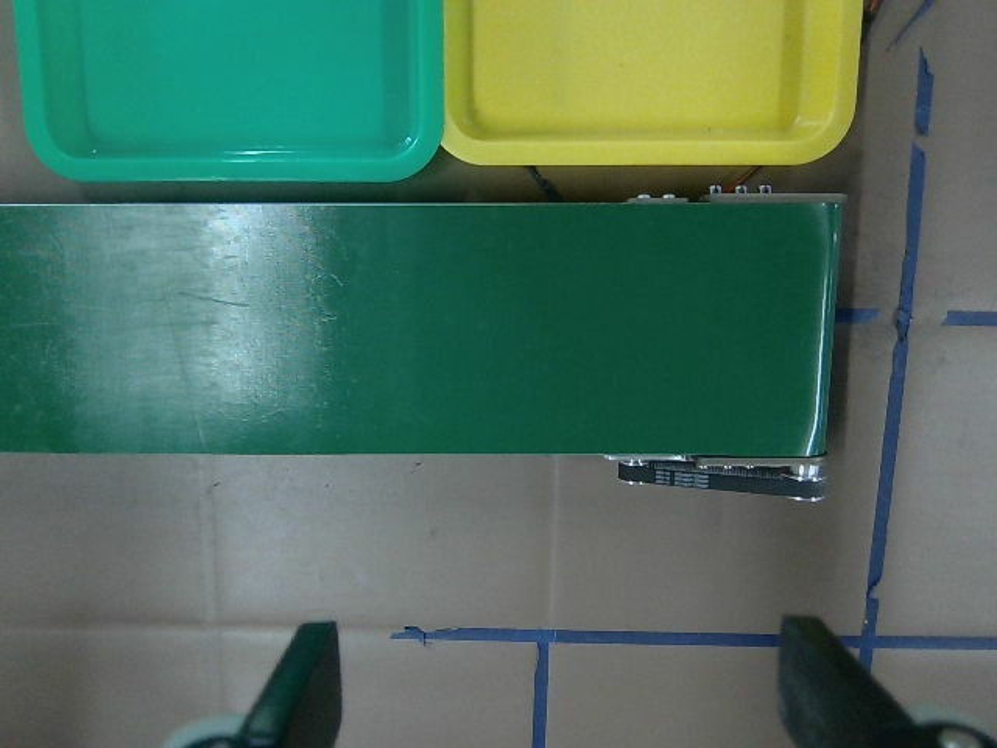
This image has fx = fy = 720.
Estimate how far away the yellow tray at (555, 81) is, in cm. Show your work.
Actual span: about 25.2 cm
Edges: (446, 82), (856, 82)
Span in the image = 856 - 446 = 410 px
Distance = focal length * actual span / span in the image = 720 * 25.2 / 410 = 44.3 cm
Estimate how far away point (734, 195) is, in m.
0.417
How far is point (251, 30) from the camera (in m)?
0.460
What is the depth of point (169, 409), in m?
0.432
